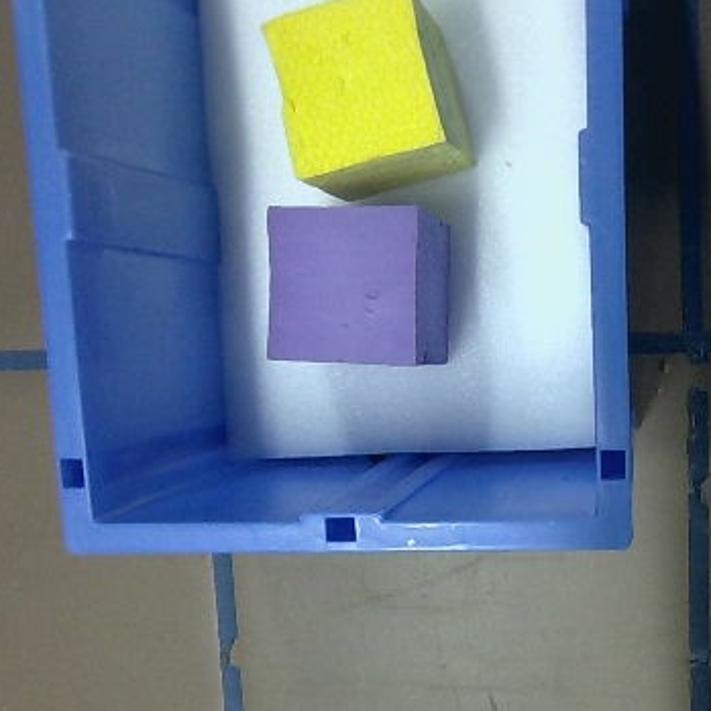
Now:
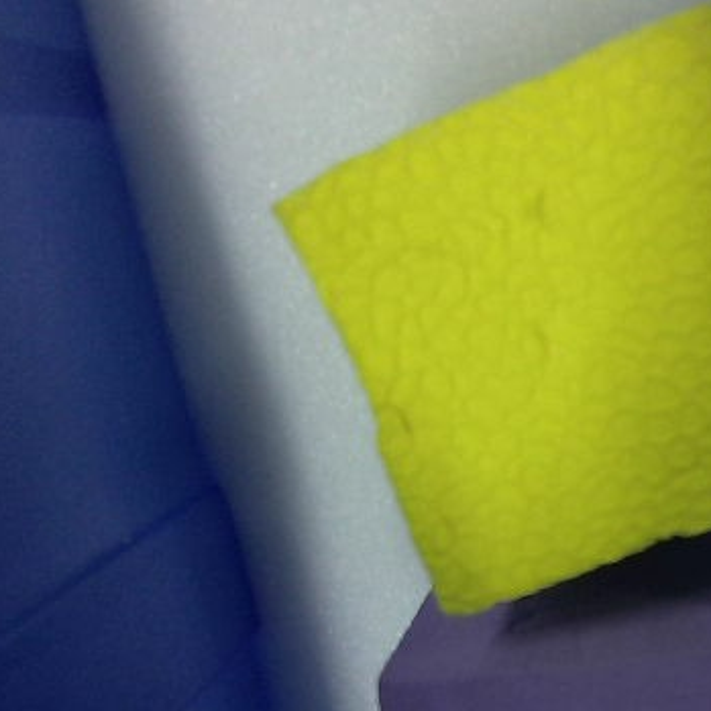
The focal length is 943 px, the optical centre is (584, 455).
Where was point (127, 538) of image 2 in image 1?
[176, 176]
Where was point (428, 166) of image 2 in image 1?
[313, 18]
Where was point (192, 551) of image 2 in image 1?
[199, 201]
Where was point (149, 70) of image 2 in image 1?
out of view
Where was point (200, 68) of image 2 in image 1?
[241, 1]
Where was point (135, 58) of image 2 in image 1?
out of view
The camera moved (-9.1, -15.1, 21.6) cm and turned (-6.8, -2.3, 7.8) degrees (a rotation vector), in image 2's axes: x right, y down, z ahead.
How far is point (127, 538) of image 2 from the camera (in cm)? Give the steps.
Match in image 1: (176, 176)
Lens distortion: small
Without the rotation = (176, 176) rotated by (6.8, 2.3, -7.8) degrees = (163, 114)
Disparity in y = 114 - 538 = -424 px
Pixels from centre = 114 - 455 = -341 px
Depth = (focal length * move down - pixels from centre * move ahead) / disparity = (943 * (-15.1) - (-341) * 21.6) / (-424) = (-14239.3 - (-7365.6)) / (-424) = -6873.7 / (-424) = 16.2 cm
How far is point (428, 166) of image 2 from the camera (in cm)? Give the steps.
Match in image 1: (313, 18)
Lens distortion: small
Without the rotation = (313, 18) rotated by (6.8, 2.3, -7.8) degrees = (271, -78)
Disparity in y = -78 - 166 = -244 px
Pixels from centre = -78 - 455 = -533 px
Depth = (focal length * move down - pixels from centre * move ahead) / disparity = (943 * (-15.1) - (-533) * 21.6) / (-244) = (-14239.3 - (-11512.8)) / (-244) = -2726.5 / (-244) = 11.2 cm
